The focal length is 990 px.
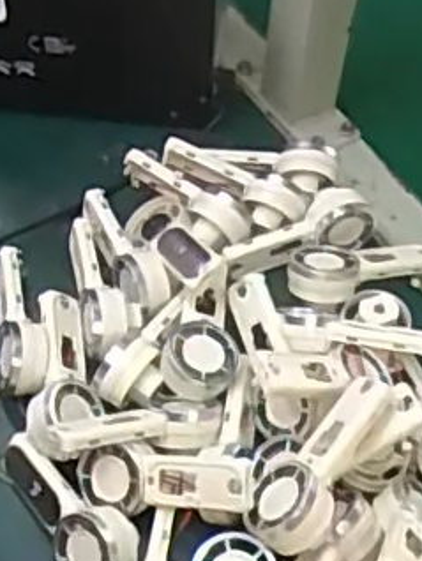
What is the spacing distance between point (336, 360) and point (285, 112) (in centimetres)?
21.4

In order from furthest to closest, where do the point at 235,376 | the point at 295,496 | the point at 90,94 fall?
1. the point at 90,94
2. the point at 235,376
3. the point at 295,496

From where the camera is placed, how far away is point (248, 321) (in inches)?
21.44

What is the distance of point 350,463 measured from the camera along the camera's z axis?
483 millimetres

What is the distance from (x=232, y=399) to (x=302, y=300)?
7.9cm

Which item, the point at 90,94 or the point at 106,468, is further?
the point at 90,94

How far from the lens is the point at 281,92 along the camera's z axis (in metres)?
0.662

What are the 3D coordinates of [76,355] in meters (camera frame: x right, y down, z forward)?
(-0.073, 0.041, 0.537)

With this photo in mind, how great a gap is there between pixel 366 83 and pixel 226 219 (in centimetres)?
29.7

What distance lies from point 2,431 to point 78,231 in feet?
0.409

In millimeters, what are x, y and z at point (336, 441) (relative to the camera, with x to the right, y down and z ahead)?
(60, 78, 480)

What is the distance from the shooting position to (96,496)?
49.4 centimetres

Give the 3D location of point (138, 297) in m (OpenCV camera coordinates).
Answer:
(-0.041, 0.009, 0.555)

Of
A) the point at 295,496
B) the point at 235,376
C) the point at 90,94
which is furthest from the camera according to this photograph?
the point at 90,94

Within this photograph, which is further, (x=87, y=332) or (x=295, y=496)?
(x=87, y=332)

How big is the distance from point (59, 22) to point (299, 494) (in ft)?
1.032

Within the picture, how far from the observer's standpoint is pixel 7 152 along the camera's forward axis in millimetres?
654

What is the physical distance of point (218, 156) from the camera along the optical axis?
0.614 metres

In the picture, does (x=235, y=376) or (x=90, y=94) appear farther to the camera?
(x=90, y=94)

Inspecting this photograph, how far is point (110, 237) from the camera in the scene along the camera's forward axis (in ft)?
1.899

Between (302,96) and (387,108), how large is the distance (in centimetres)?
16.3

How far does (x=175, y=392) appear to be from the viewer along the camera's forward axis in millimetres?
526

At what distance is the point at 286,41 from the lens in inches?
24.84
